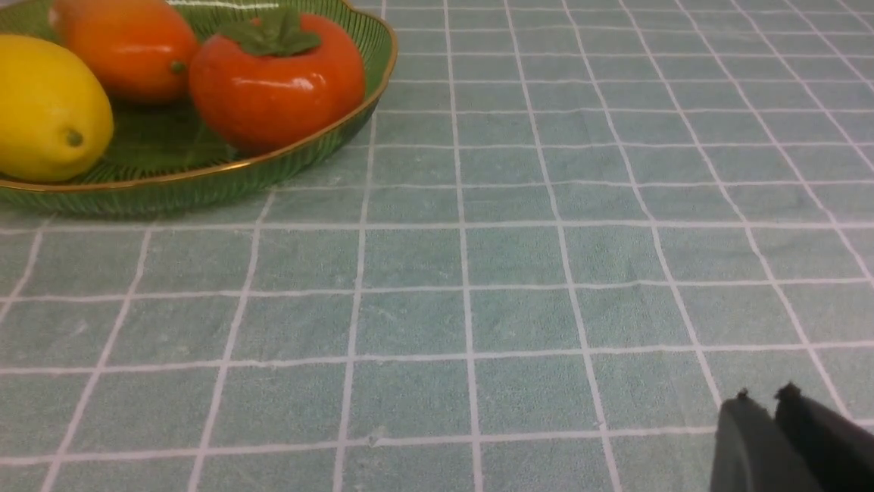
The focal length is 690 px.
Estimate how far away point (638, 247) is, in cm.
32.5
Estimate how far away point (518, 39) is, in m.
0.504
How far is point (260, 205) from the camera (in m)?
0.338
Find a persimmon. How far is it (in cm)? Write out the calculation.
Location: (277, 76)
Endpoints: (197, 110), (355, 44)
Apparent span = √((355 − 197)² + (110 − 44)²) = 171 px
Physical span ≈ 8.6 cm
Distance = focal length × physical span / apparent span = 690 × 8.6 / 171 = 34.7 cm
